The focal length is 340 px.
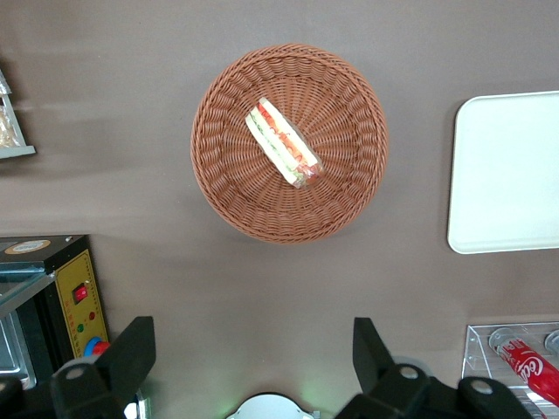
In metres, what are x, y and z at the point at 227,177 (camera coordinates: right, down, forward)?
(-0.090, -0.060, 0.560)

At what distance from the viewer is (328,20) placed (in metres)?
0.51

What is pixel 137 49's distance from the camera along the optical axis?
1.705 ft

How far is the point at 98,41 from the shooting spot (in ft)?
1.70

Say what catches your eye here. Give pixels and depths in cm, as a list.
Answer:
- basket [219,193]: 53.9 cm
- sandwich [281,143]: 46.1 cm
- tray [507,175]: 56.5 cm

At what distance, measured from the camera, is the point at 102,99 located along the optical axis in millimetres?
541

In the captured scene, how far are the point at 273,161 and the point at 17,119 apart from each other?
1.443 ft

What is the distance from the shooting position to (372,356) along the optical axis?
115 millimetres

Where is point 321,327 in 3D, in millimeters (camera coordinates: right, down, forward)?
(77, 220, 654)

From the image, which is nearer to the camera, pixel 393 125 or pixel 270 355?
pixel 393 125

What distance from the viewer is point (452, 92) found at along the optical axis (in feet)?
1.74

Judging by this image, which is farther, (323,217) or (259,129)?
(323,217)

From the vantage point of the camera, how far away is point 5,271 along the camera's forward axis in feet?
1.59

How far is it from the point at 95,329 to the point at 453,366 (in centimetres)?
69.2

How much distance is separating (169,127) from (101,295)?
0.35 meters

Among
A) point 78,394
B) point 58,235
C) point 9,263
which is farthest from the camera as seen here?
point 58,235

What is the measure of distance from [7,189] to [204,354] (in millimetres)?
465

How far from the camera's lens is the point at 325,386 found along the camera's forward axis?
693mm
